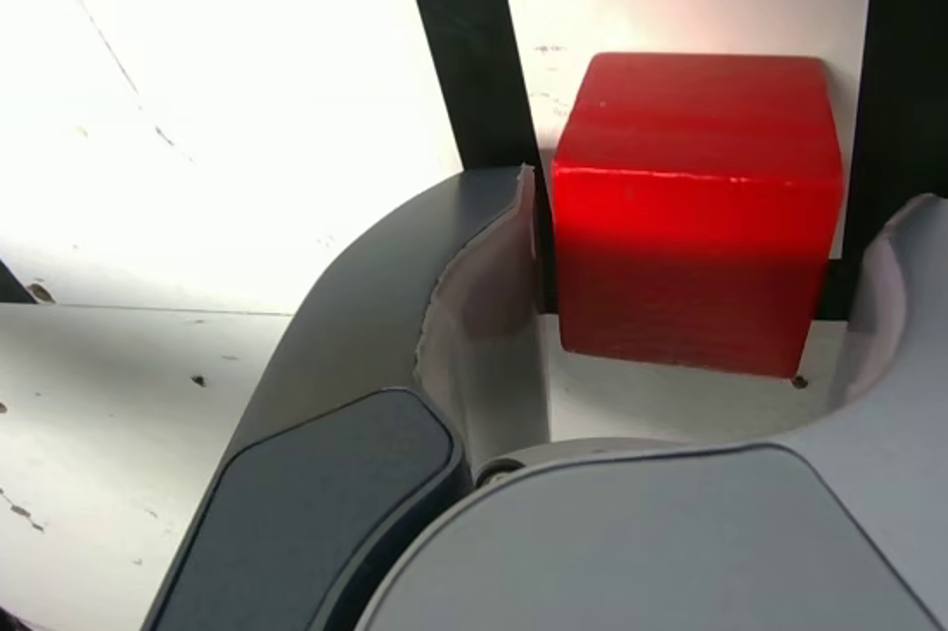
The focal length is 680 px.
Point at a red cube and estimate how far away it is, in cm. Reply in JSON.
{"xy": [698, 165], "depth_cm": 9.6}
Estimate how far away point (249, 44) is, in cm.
14.4
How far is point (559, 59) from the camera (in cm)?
13.0
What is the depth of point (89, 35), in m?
0.153
